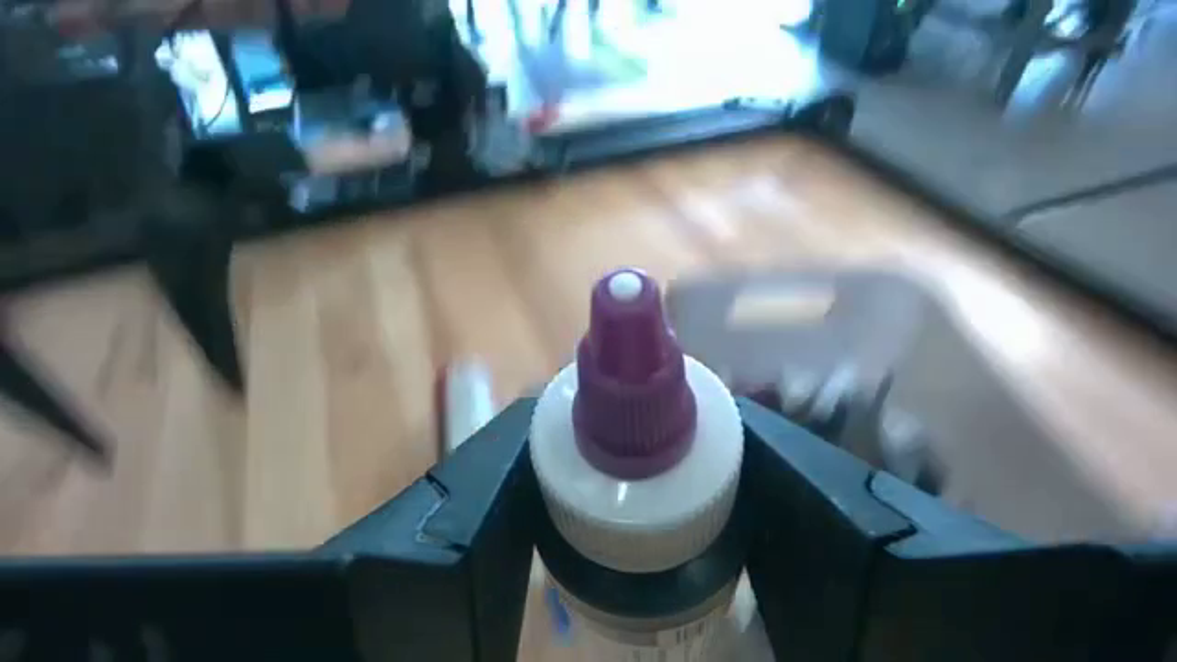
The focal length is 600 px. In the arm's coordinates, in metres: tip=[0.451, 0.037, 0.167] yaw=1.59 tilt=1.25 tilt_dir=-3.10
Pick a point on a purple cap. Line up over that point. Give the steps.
Purple cap: at (635, 376)
Where the gripper would land: below the picture
Error right in the picture ≈ -0.002 m
Error up in the picture ≈ -0.020 m, after correcting for the viewing angle (in raw pixels, the point is above the landing spot)
Picture right, in the arm's axes = (cos(yaw), sin(yaw)) = (cos(1.59), sin(1.59)) = (-0.019, 1.000)
Picture up, in the arm's axes = (-sin(yaw), cos(yaw)) = (-1.000, -0.019)
Move = error right × picture right + error up × picture up = -0.002 × (-0.019, 1.000) + (-0.020) × (-1.000, -0.019) = (0.020, -0.002) m
Goal = tip + move = (0.451, 0.037) + (0.020, -0.002) = (0.471, 0.035) m
Distance to move = √(0.020² + (-0.002)²) = 0.02010 m
Lined up to begin with (within 0.02 m)? 0.02010 ≥ 0.02, so no
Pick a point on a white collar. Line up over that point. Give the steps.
White collar: at (635, 519)
Where the gripper would land: below the picture
Error right in the picture ≈ -0.004 m
Error up in the picture ≈ -0.029 m, after correcting for the viewing angle (in raw pixels, the point is above the landing spot)
Picture right, in the arm's axes = (cos(yaw), sin(yaw)) = (cos(1.59), sin(1.59)) = (-0.019, 1.000)
Picture up, in the arm's axes = (-sin(yaw), cos(yaw)) = (-1.000, -0.019)
Move = error right × picture right + error up × picture up = -0.004 × (-0.019, 1.000) + (-0.029) × (-1.000, -0.019) = (0.029, -0.003) m
Goal = tip + move = (0.451, 0.037) + (0.029, -0.003) = (0.480, 0.034) m
Distance to move = √(0.029² + (-0.003)²) = 0.029 m
Lined up to begin with (within 0.02 m)? 0.029 ≥ 0.02, so no
